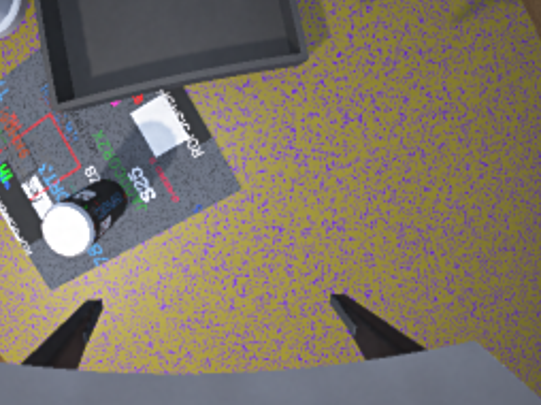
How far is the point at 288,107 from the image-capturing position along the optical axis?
17.56 inches

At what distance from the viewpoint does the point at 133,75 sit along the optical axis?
16.18 inches

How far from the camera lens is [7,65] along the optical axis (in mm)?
390

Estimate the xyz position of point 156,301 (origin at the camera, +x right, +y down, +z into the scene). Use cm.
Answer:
(-14.5, 13.0, 48.1)

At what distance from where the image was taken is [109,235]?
453 millimetres

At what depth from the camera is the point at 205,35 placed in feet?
1.349

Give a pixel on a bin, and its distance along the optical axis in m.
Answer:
(165, 1), 0.396 m

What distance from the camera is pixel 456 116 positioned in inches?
18.60

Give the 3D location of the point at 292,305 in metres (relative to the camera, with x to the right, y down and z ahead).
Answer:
(0.032, 0.135, 0.503)

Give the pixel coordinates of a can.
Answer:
(84,218)

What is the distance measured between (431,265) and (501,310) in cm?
18.3

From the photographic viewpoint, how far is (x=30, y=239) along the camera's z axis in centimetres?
44.1

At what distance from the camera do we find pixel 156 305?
1.584 ft
